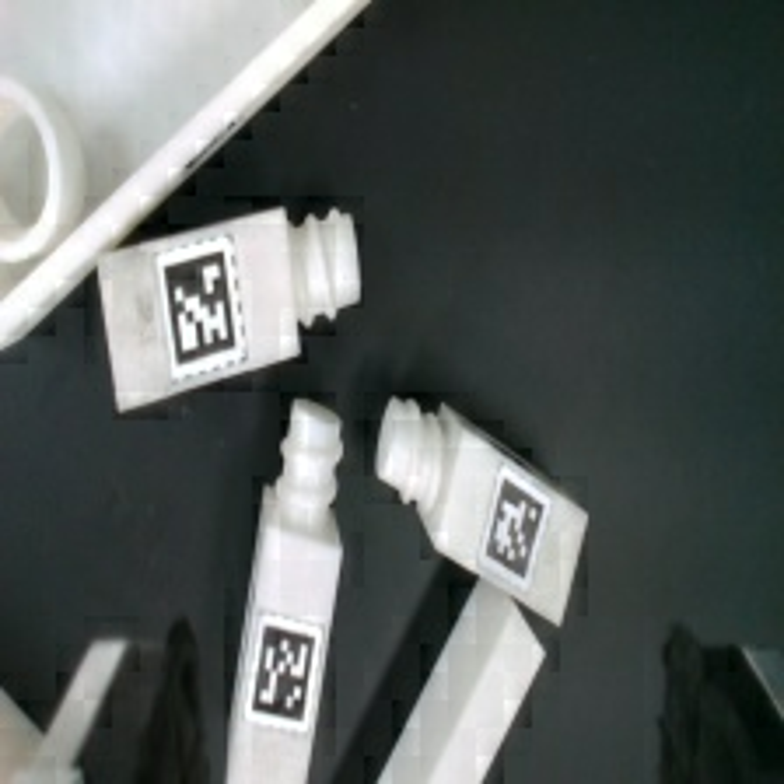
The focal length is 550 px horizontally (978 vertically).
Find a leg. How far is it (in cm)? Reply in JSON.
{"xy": [295, 614], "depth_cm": 21.2}
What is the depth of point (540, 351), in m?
0.259
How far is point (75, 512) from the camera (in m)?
0.217
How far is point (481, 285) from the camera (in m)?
0.248
